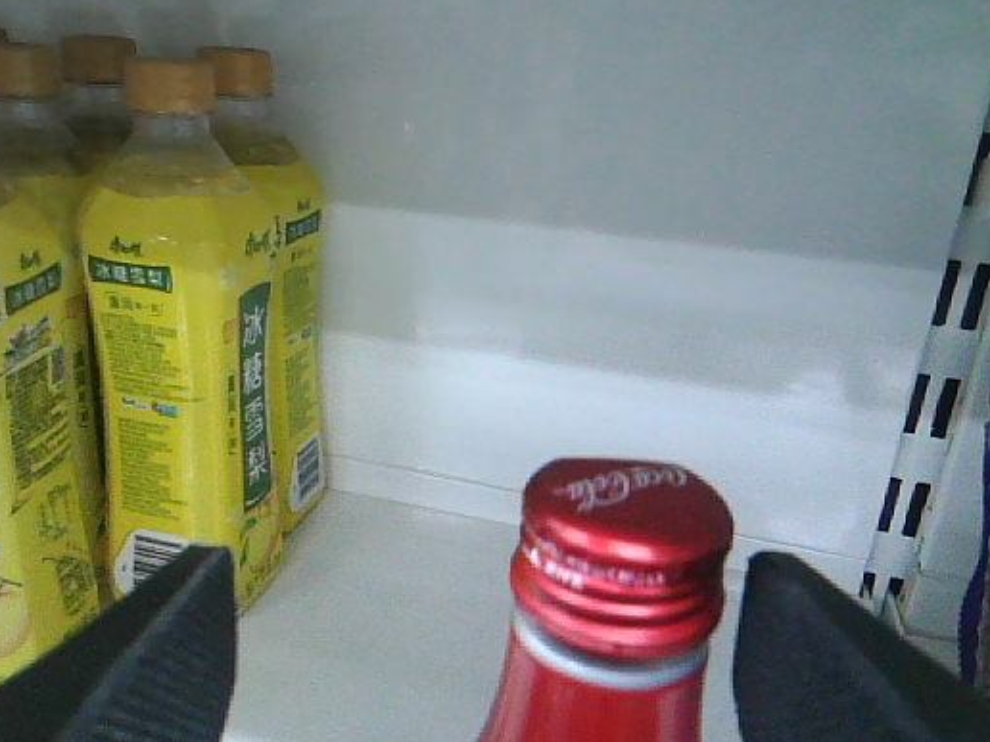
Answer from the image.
How much do the fingers need to go left or right to get in line with the red cap in millimeters?

right by 16 millimetres

Compute the depth of the red cap in camera coordinates. [millimeters]

114 millimetres

